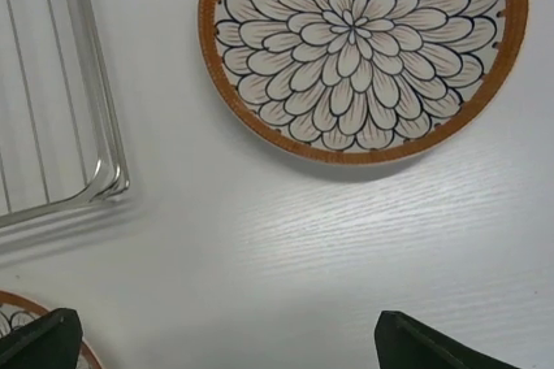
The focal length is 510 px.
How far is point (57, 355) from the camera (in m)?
0.13
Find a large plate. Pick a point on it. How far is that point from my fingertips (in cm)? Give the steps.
Where the fingertips would meet: at (222, 323), depth ≈ 14.9 cm
Large plate: at (363, 42), depth ≈ 34.9 cm
Ahead = object depth - fingertip depth = 34.9 - 14.9 = 20.0 cm
Right of the fingertips ≈ 9.3 cm
Down from the fingertips ≈ -16.4 cm
Distance = sqrt(ahead^2 + right^2 + down^2) = sqrt(20.0^2 + 9.3^2 + (-16.4)^2) = 27.5 cm
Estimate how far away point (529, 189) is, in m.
0.33
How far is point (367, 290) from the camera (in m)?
0.34
